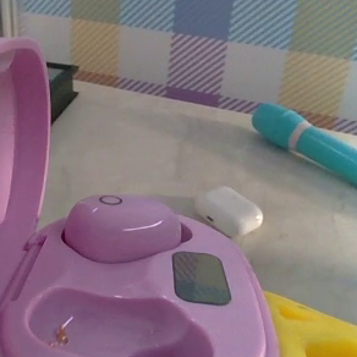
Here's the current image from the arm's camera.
What's the z-distance of the open purple charging case @ (114, 325) from the camera? Report lengths in cm.
Answer: 6.9 cm
How much is the distance from point (288, 35) to the open purple charging case @ (114, 325)? Report lengths in cm.
Answer: 68.5 cm
the camera and point (30, 176) more than 20 cm apart?
Answer: no
I want the one farther from the camera, point (43, 153) or point (257, 75).
Answer: point (257, 75)
Say the depth of point (133, 77). Report lengths in cm.
Answer: 79.2 cm
Work out how far point (288, 35) is from the camera's viewpoint. Report lengths in cm.
Answer: 69.4 cm
